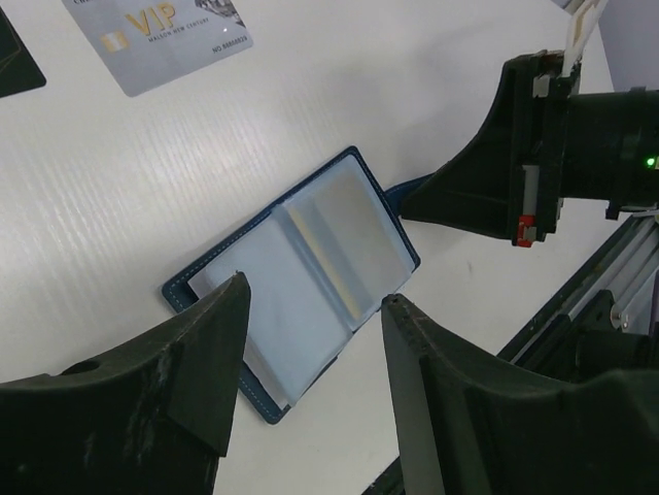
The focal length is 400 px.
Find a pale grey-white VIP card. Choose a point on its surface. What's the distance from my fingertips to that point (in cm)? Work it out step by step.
Where the fingertips would meet: pixel (314, 303), depth ≈ 14.9 cm
Pale grey-white VIP card: pixel (151, 41), depth ≈ 21.2 cm
Ahead = object depth - fingertip depth = 21.2 - 14.9 = 6.3 cm
Right of the fingertips ≈ -8.9 cm
Down from the fingertips ≈ -13.0 cm
Distance = sqrt(ahead^2 + right^2 + down^2) = sqrt(6.3^2 + (-8.9)^2 + (-13.0)^2) = 17.0 cm
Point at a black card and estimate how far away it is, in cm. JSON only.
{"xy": [22, 76], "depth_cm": 18.0}
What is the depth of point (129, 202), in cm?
20.2
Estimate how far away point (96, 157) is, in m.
0.195
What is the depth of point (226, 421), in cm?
12.9
